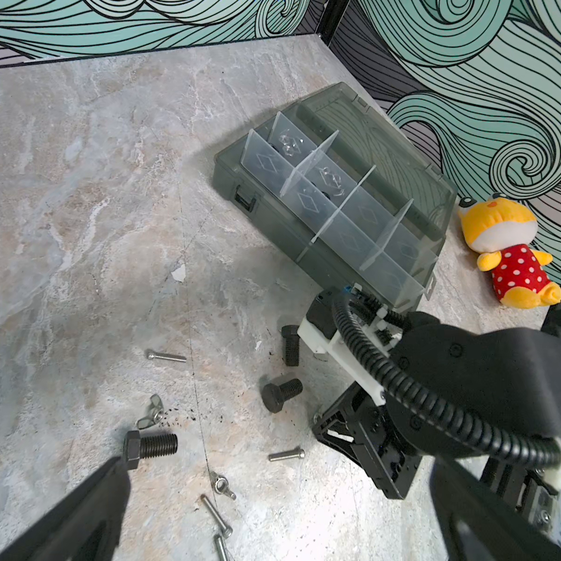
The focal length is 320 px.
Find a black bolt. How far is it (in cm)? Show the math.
Position in the image: (276, 394)
Endpoints: (263, 399), (300, 392)
Size in pixels = √((300 - 263)² + (399 - 392)²) = 38 px
Real size ≈ 4.0 cm
Distance = focal length · real size / size in pixels = 320 · 4.0 / 38 = 33.7 cm
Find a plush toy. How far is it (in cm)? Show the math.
Position in the image: (497, 223)
Endpoints: (489, 200), (532, 307)
Size in pixels = √((532 - 489)² + (307 - 200)²) = 115 px
Real size ≈ 17.5 cm
Distance = focal length · real size / size in pixels = 320 · 17.5 / 115 = 48.7 cm
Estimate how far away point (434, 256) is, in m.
0.431
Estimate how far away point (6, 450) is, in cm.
23.6
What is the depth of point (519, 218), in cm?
50.7
